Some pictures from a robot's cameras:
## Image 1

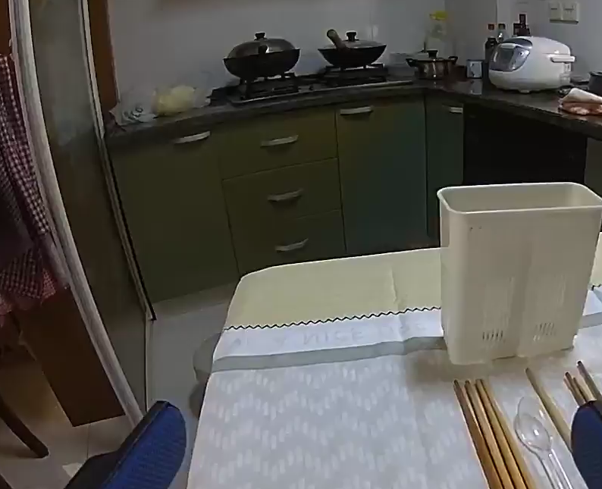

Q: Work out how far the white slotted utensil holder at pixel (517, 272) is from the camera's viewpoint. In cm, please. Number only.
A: 36.2
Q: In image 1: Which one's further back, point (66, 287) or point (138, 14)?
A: point (138, 14)
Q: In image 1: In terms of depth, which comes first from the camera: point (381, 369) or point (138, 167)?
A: point (381, 369)
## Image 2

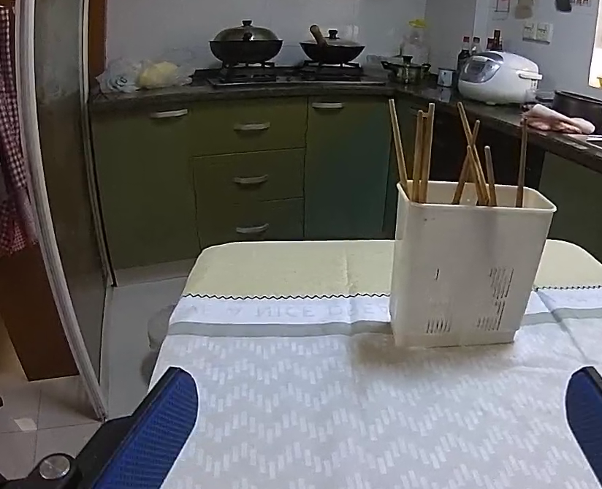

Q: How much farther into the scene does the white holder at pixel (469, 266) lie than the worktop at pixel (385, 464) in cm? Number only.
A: 7.6
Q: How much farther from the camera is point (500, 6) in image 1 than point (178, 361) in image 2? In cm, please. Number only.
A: 142.0
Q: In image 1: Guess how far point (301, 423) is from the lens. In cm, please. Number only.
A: 37.8
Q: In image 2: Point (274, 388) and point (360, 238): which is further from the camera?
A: point (360, 238)
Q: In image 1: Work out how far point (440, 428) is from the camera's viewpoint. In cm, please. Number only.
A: 34.4
